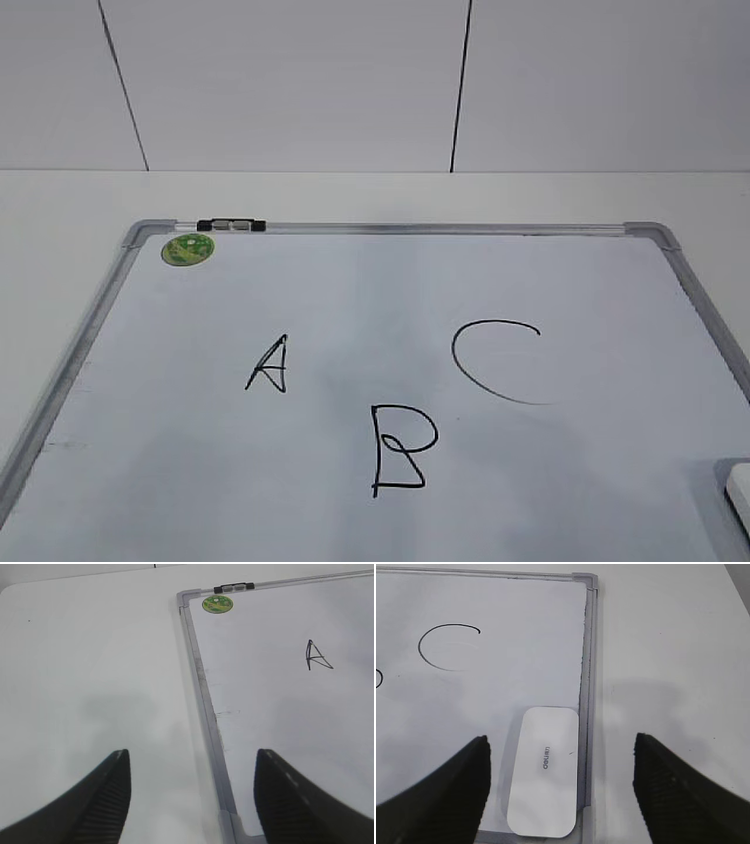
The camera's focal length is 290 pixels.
After going 1000 mm forward, am I still short of the green magnet seen at (x=217, y=604)? Yes or no? Answer: no
Compute the lateral displacement of the green magnet seen at (x=217, y=604) from the center of the fingertips. (in mm) Answer in a sentence. Answer: The off-center distance of the green magnet seen at (x=217, y=604) from the gripper centerline is 50 mm right.
